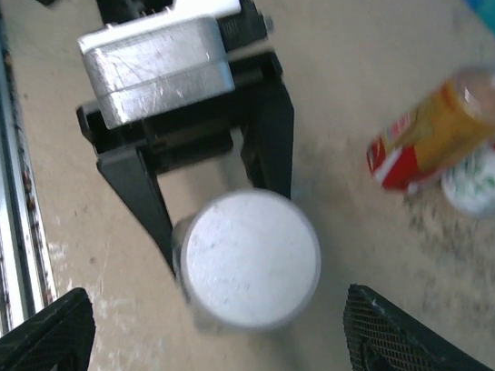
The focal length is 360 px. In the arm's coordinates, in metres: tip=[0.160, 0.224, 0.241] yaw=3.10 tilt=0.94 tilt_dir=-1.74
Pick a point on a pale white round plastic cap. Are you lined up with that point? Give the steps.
Pale white round plastic cap: pixel (251, 251)
Where the gripper would land if lowered vertically: (219, 304)
Error right in the picture: about 0.007 m
Error up in the picture: about 0.013 m
Picture right, in the arm's axes = (cos(yaw), sin(yaw)) = (cos(3.10), sin(3.10)) = (-0.999, 0.042)
Picture up, in the arm's axes = (-sin(yaw), cos(yaw)) = (-0.042, -0.999)
Move = error right * picture right + error up * picture up = 0.007 * (-0.999, 0.042) + 0.013 * (-0.042, -0.999) = (-0.008, -0.013) m
Target = tip + move = (0.160, 0.224) + (-0.008, -0.013) = (0.152, 0.211) m
Length of the move = sqrt((-0.008)^2 + (-0.013)^2) = 0.015 m
Lined up (within 0.02 m)? 0.015 < 0.02, so yes
